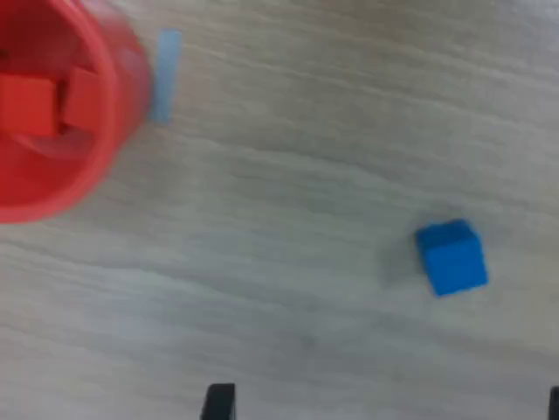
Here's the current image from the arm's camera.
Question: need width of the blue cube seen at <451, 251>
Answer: 2.7cm

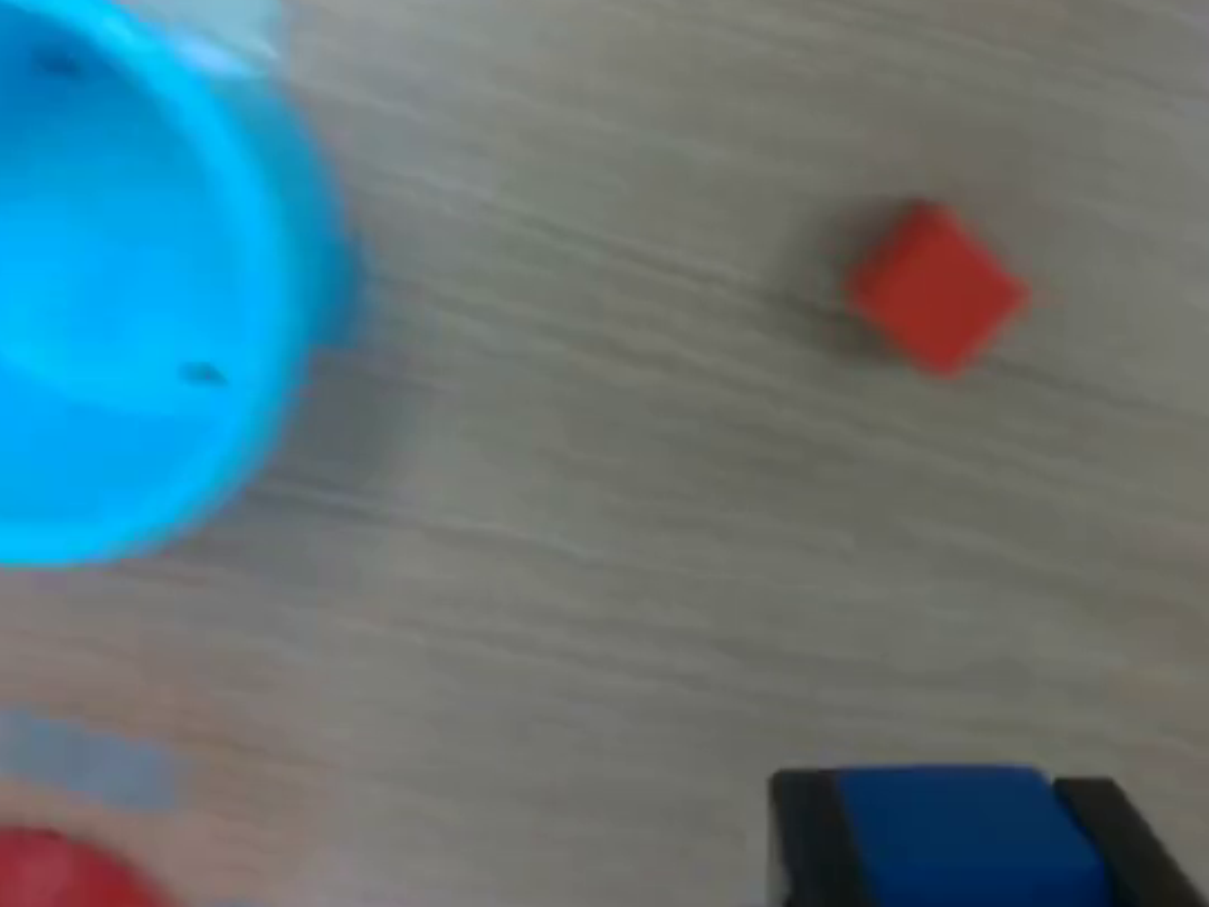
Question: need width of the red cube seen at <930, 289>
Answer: 3.1cm

